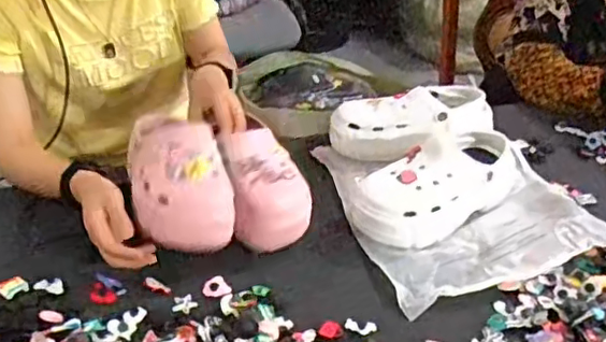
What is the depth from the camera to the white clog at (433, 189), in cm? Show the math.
Edge pixels: (354, 226), (508, 139)
Real size parallel to the image plane: about 24.4 cm
Size in the image = sqrt((508 - 354)^2 + (226 - 139)^2) = 177 px
Focal length: about 640 px
Depth = focal length * real size / size in the image = 640 * 24.4 / 177 = 88.2 cm
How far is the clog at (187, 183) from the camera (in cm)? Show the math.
Edge pixels: (180, 119), (181, 251)
Real size parallel to the image plane: about 16.9 cm
Size in the image = sqrt((181 - 180)^2 + (251 - 119)^2) = 132 px
Depth = focal length * real size / size in the image = 640 * 16.9 / 132 = 81.9 cm
